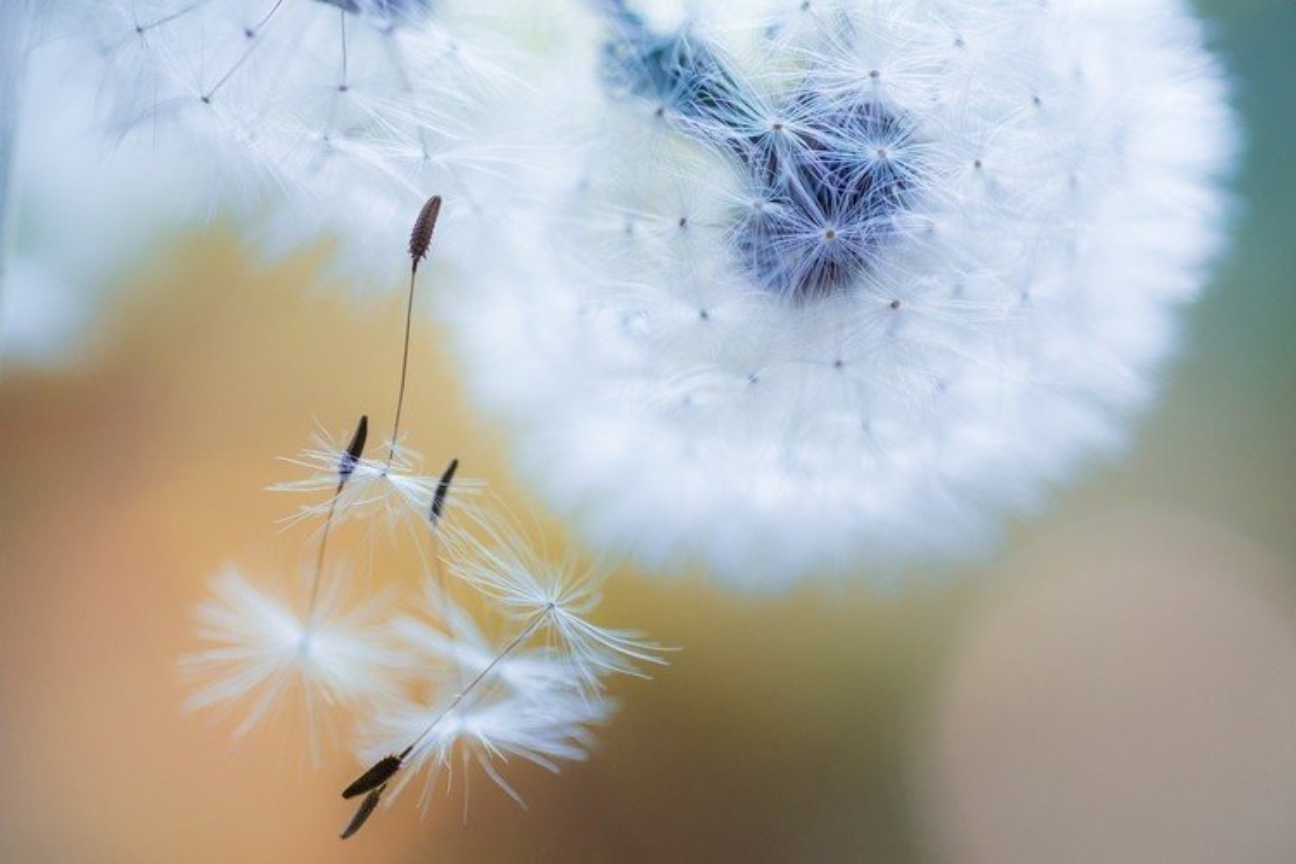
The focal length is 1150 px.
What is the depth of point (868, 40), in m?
0.05
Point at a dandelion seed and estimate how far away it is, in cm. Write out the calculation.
Position in the image: (287, 652)
Edges: (185, 655), (401, 660)
Size in pixels = √((401 - 185)² + (660 - 655)²) = 216 px
Actual size ≈ 1.1 cm
Depth = focal length × actual size / size in pixels = 1150 × 1.1 / 216 = 5.9 cm
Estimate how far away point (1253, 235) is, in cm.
7.1
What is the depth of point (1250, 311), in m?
0.07
